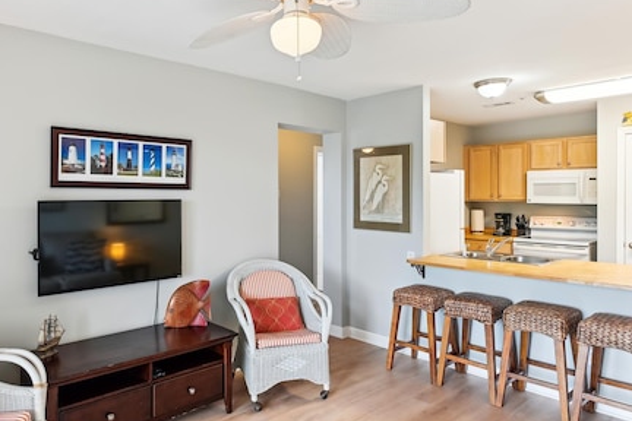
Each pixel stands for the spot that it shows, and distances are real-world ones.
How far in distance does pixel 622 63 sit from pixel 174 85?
337 centimetres

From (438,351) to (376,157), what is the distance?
1.87 meters

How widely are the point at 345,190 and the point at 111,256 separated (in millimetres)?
2631

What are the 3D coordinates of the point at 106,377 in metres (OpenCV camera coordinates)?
(-1.28, 1.02, 2.56)

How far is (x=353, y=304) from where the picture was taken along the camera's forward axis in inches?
187

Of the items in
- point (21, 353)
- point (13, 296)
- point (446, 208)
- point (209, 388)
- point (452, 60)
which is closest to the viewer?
point (21, 353)

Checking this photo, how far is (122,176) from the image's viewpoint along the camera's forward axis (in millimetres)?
2903

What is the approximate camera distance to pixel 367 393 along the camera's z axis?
345cm

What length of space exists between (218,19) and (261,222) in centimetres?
186

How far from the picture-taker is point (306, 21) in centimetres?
177

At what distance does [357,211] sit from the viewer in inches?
183

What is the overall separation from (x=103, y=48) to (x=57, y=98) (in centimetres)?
48

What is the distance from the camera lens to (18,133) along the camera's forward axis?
243 cm

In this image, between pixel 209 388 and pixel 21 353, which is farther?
pixel 209 388

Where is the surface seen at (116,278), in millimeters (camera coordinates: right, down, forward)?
(-1326, 450, 2785)

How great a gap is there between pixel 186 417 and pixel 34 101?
2.28 meters

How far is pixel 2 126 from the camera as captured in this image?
2.36m

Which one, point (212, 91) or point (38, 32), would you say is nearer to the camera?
point (38, 32)

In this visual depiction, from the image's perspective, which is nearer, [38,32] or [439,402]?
[38,32]

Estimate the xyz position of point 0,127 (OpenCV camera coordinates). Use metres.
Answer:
(-1.85, -0.49, 2.36)

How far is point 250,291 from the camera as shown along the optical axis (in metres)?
3.49

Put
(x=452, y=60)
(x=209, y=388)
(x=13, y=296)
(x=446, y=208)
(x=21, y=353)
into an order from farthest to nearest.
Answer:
1. (x=446, y=208)
2. (x=452, y=60)
3. (x=209, y=388)
4. (x=13, y=296)
5. (x=21, y=353)

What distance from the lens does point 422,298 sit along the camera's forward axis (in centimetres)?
378
